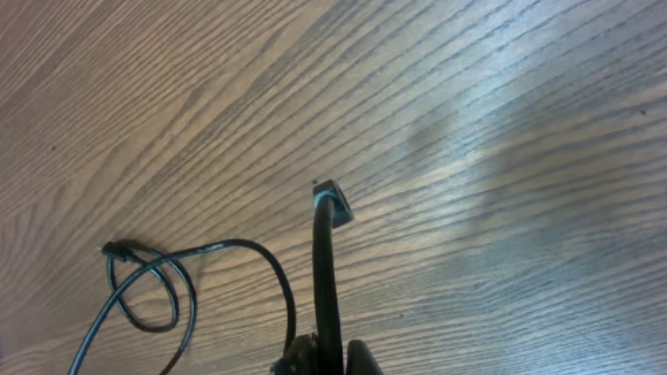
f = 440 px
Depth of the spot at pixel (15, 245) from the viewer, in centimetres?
43.7cm.
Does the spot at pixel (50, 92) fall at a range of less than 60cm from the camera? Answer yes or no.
Yes.
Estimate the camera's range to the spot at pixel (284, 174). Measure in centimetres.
29.4cm.
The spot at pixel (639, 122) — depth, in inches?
8.2in.
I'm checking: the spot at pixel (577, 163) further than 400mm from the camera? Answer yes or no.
No.
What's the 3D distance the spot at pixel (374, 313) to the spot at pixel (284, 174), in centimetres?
11.1cm.
